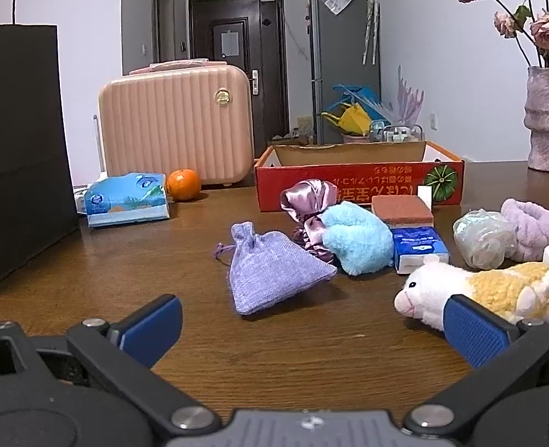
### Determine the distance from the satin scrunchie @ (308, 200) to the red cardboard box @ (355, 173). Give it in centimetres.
Roughly 17.3 cm

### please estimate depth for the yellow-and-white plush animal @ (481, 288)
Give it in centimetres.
Roughly 25.8 cm

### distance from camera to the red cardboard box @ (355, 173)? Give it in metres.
Roughly 0.602 m

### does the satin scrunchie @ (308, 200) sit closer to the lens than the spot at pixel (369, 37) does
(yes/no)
Yes

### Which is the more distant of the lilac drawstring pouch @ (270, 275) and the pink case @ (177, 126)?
The pink case

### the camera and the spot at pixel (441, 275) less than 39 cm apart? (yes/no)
Yes

